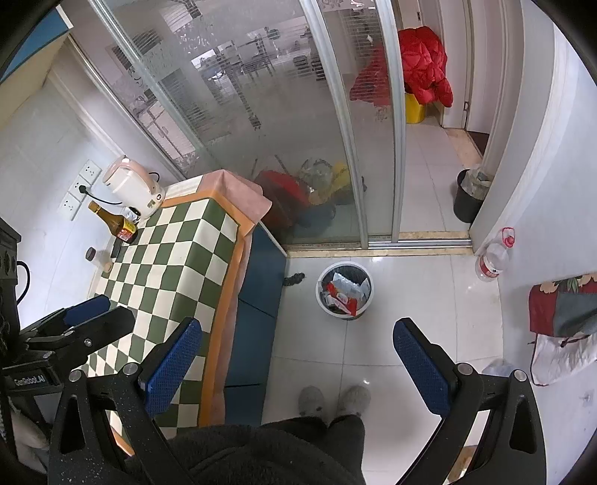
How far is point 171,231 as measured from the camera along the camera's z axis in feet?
2.203

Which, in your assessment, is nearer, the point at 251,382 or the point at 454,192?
the point at 251,382

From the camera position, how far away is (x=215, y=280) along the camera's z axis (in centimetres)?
67.4

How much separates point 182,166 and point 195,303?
642 millimetres

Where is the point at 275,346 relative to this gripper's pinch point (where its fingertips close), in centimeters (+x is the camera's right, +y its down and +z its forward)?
(-10.7, 46.1, 103.8)

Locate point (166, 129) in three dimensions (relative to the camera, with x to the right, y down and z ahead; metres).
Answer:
(-0.494, -0.478, 0.691)

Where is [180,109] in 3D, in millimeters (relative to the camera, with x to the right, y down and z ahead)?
(-406, -506, 622)

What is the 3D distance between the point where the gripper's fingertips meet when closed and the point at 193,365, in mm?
579

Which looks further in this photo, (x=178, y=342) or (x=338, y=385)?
(x=338, y=385)

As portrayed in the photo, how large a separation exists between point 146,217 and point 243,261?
440 millimetres

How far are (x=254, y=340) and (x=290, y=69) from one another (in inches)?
39.87

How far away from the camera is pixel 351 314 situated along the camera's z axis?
0.889 meters

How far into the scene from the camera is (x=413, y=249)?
1.190 metres

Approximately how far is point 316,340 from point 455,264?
878mm

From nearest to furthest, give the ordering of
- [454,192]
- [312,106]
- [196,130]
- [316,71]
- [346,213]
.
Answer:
[316,71] → [312,106] → [196,130] → [346,213] → [454,192]

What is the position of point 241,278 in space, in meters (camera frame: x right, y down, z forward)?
(-0.186, 0.085, 0.788)

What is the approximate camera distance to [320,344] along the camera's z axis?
3.641ft

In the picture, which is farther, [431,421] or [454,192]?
[454,192]

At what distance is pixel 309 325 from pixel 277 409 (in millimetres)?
489

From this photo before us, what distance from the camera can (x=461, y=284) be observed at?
100.6cm

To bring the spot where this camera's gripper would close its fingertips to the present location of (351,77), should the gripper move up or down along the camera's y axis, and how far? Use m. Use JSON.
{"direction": "up", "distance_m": 0.527}

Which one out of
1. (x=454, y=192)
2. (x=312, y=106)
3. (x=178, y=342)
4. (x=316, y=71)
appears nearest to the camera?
(x=178, y=342)

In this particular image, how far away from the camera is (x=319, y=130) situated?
671 mm

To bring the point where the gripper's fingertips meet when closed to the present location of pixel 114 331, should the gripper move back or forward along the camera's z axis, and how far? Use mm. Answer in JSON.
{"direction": "back", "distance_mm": 26}

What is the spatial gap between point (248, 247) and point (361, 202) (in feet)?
1.689

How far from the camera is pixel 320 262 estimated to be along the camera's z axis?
1.329 m

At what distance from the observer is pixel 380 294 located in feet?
3.741
